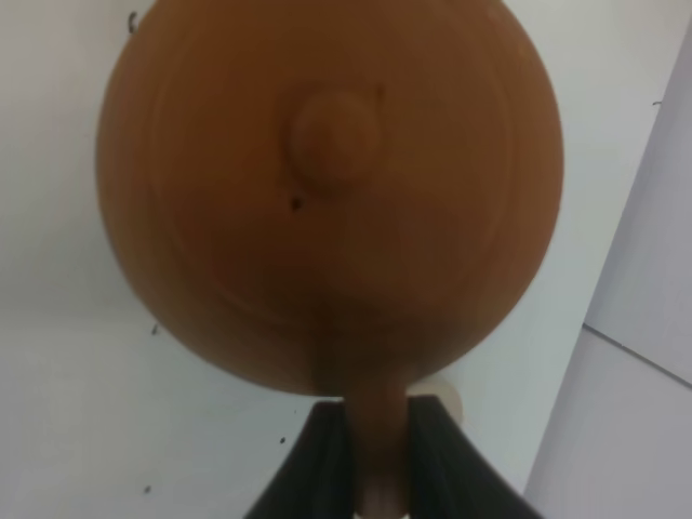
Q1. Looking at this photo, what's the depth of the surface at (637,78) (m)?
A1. Looks like 0.389 m.

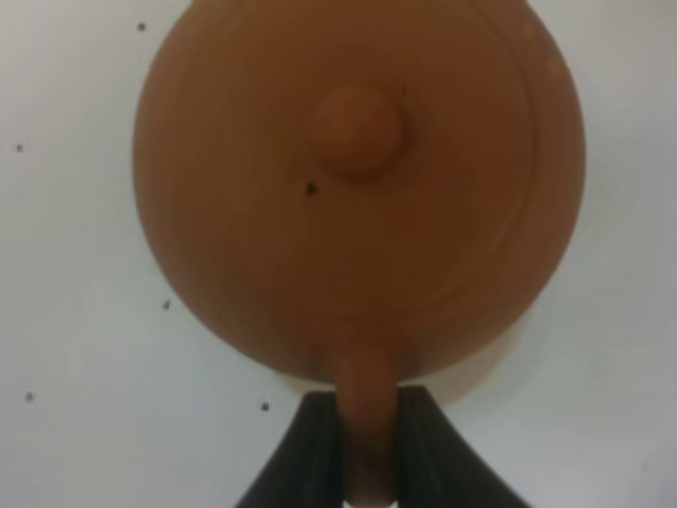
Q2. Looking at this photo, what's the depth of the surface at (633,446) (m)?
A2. Looks like 0.252 m.

